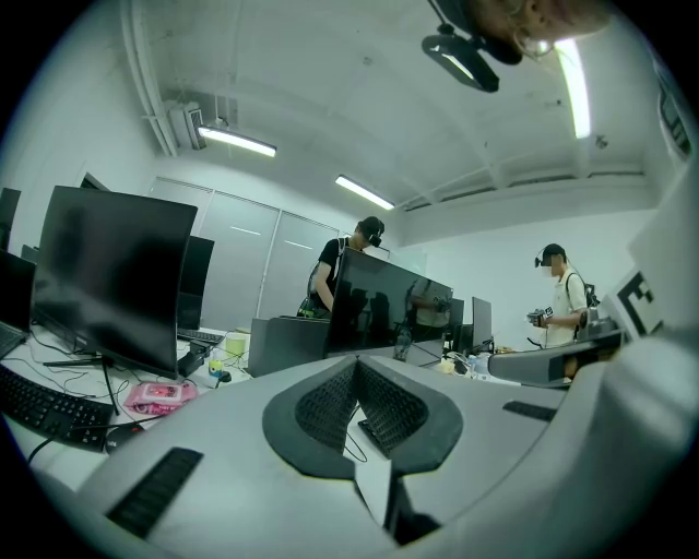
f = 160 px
Going by depth from the camera, is point (x=419, y=260) the nearer one relative to point (x=244, y=201)?
A. No
B. Yes
A.

What's the extra depth of point (x=305, y=154) beyond point (x=338, y=379)?
A. 536 cm
B. 287 cm
C. 153 cm
B.

What's the depth to point (x=440, y=287)?
A. 64 cm
B. 32 cm
C. 8 cm
D. 16 cm
A.

I need to know if point (x=296, y=242) is closer than 100 cm to the camera.
A. Yes
B. No
B.

what's the real distance point (x=440, y=287) to point (x=244, y=201)
A. 323 cm
B. 476 cm
A.

Tell me how far into the scene point (x=451, y=265) sits, measured from the camera.
A. 289 cm
B. 156 cm
A.

Say how far point (x=296, y=242) is from point (x=305, y=154).
A. 103 cm
B. 54 cm
C. 196 cm
C.

Length of the straight line joining point (x=419, y=260) and point (x=338, y=379)?
A. 375 cm
B. 800 cm
A.

